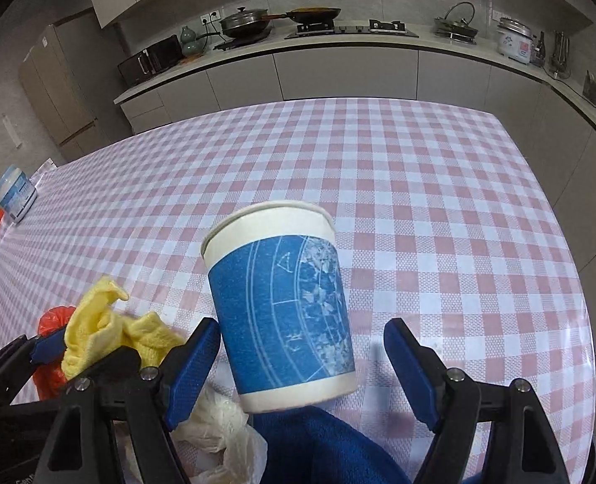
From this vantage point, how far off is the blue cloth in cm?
About 8.5 cm

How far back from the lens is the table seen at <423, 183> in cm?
About 19.7 cm

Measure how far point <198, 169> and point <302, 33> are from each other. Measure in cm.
About 141.0 cm

